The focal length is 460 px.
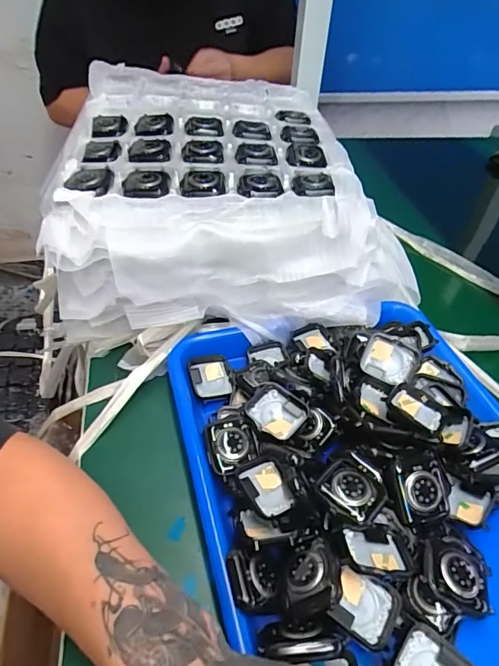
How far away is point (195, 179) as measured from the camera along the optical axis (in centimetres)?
39.4

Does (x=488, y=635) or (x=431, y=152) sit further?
(x=431, y=152)

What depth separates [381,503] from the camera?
0.296m

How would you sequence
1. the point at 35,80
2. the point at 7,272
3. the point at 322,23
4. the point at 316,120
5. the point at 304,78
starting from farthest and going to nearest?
the point at 7,272 > the point at 35,80 > the point at 304,78 > the point at 322,23 > the point at 316,120

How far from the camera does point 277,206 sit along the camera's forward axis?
386 millimetres

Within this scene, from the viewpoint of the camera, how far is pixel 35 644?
798mm

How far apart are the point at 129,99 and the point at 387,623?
1.883ft

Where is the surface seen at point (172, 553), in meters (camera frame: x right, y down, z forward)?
(-0.052, 0.149, 0.311)

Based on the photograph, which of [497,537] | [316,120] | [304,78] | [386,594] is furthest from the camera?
[304,78]

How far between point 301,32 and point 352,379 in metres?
0.554

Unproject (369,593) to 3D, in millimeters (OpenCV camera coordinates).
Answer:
(73, 158, 279)

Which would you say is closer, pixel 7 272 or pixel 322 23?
pixel 322 23

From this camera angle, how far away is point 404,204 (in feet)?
3.384

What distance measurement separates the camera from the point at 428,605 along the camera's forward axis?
10.77 inches

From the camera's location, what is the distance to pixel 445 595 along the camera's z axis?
26.5cm

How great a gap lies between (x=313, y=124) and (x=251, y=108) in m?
0.080

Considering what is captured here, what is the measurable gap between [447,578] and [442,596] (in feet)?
0.038

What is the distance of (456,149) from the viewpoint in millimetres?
925

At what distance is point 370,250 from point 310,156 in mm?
113

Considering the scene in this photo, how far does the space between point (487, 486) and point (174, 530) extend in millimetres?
218

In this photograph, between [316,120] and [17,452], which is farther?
[316,120]

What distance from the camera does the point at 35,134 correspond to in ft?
4.040

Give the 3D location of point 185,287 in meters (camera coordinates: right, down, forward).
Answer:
(-0.055, -0.039, 0.396)
